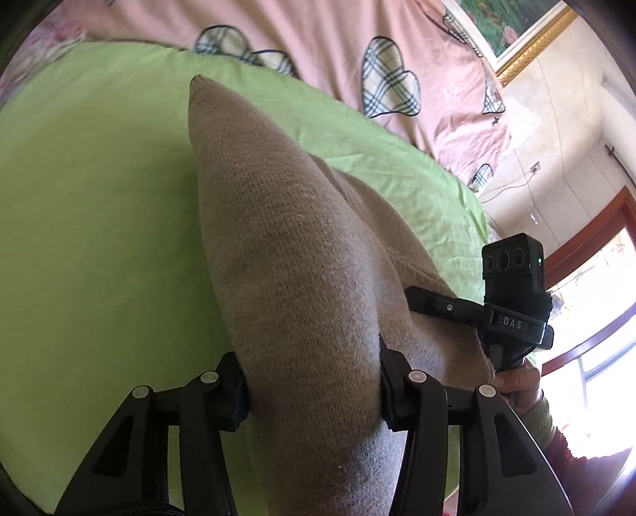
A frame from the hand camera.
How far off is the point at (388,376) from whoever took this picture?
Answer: 78 millimetres
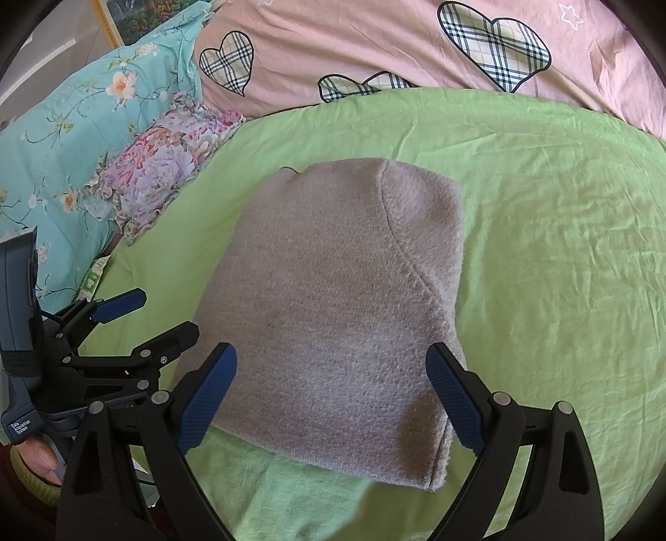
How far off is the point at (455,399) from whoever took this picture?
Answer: 76 millimetres
